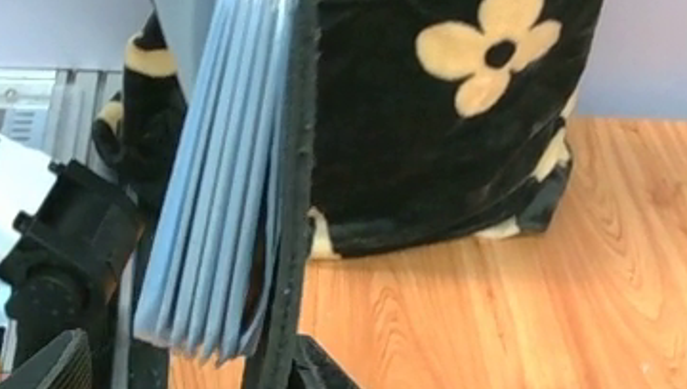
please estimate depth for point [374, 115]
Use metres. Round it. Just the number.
0.57
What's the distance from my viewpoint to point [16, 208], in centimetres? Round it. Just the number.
45
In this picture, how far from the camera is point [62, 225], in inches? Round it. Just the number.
18
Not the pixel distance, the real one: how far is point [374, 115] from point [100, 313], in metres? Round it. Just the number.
0.23
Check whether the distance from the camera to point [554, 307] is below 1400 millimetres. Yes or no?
Yes.
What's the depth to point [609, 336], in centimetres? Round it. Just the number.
66
